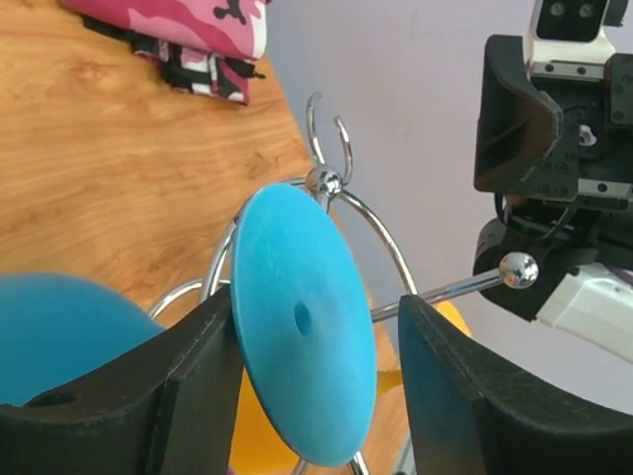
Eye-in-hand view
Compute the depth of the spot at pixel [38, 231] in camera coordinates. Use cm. 38.3
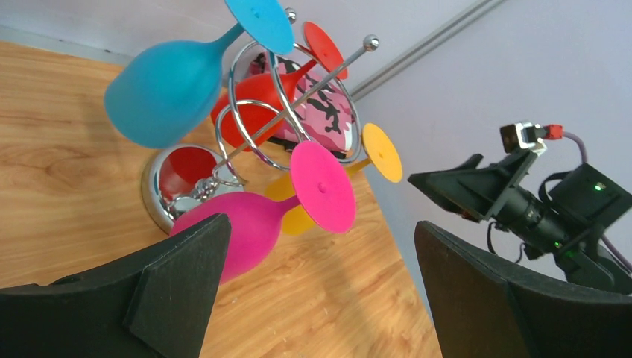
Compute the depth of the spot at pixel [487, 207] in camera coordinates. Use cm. 38.9
